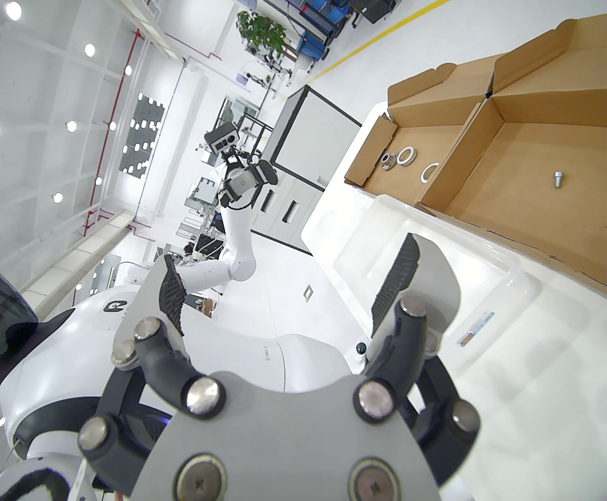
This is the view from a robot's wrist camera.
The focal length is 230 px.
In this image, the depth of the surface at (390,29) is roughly 2401 mm.
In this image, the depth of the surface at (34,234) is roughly 4150 mm.
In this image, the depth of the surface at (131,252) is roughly 5678 mm.
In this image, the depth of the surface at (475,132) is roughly 382 mm.
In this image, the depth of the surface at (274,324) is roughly 2710 mm.
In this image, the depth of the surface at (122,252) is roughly 5630 mm.
